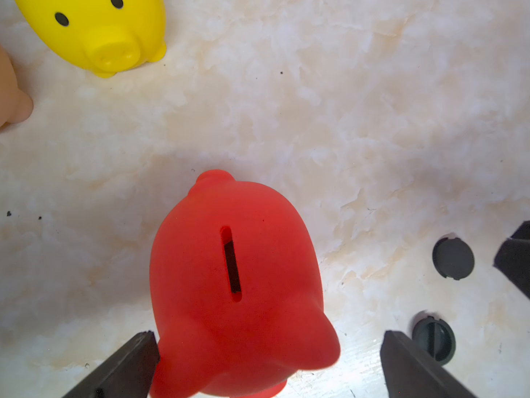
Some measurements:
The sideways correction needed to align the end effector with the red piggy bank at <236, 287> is 1.4 cm to the left.
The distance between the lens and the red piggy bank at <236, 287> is 11.1 cm.
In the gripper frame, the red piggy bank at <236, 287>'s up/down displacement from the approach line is 0.9 cm up.
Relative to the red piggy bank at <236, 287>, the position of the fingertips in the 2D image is lower.
